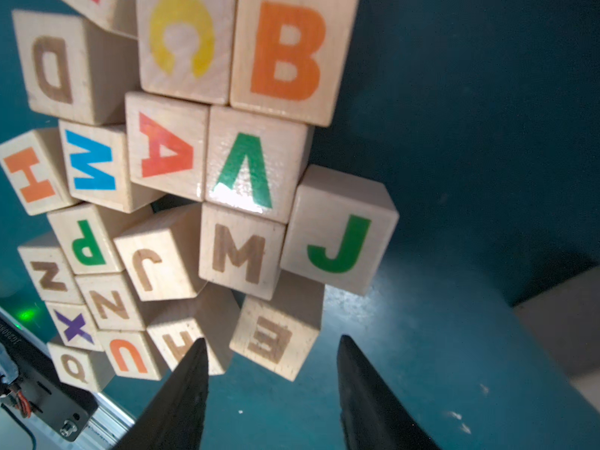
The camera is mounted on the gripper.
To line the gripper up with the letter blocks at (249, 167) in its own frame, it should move 10 millimeters to the left and 66 millimeters up.
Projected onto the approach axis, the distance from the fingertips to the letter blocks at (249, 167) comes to 14 millimeters.
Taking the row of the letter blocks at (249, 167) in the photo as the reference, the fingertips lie below it.
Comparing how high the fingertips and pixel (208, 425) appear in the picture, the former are higher.
